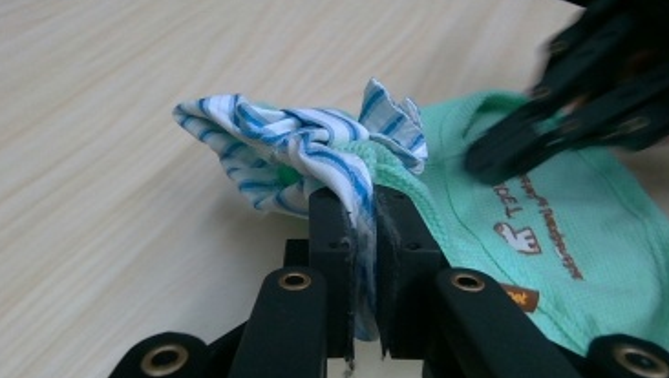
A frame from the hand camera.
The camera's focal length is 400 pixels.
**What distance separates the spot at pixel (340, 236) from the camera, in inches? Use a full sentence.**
The camera sees the spot at pixel (340, 236) at a depth of 3.2 in.

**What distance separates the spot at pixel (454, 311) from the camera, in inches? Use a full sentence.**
The camera sees the spot at pixel (454, 311) at a depth of 2.5 in.

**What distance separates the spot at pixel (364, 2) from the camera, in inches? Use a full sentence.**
The camera sees the spot at pixel (364, 2) at a depth of 13.2 in.

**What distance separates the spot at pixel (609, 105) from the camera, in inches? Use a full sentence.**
The camera sees the spot at pixel (609, 105) at a depth of 6.3 in.

